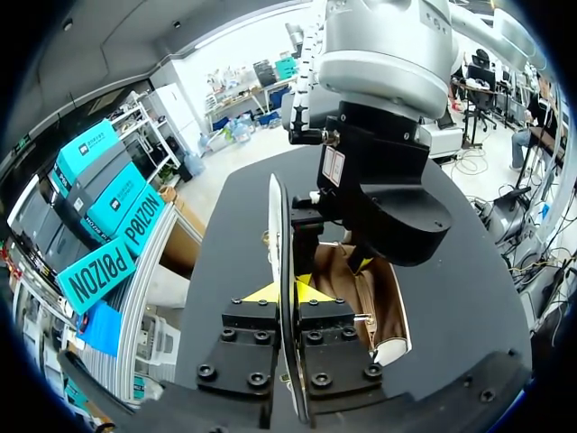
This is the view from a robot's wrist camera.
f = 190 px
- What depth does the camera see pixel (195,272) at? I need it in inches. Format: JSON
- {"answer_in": 17.3}
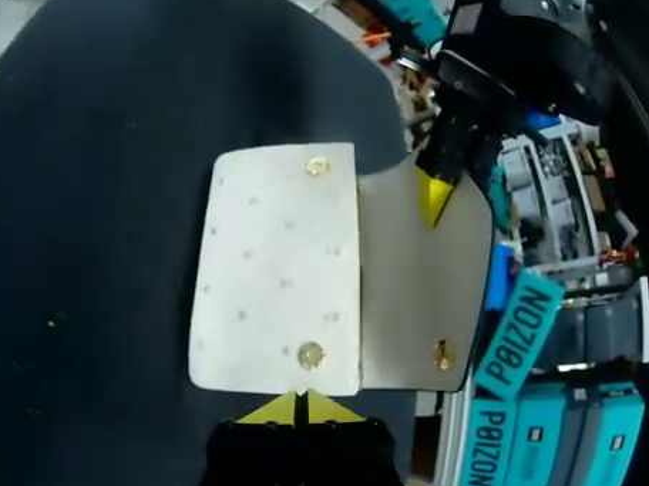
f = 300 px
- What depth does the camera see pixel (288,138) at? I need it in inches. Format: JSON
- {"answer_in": 14.9}
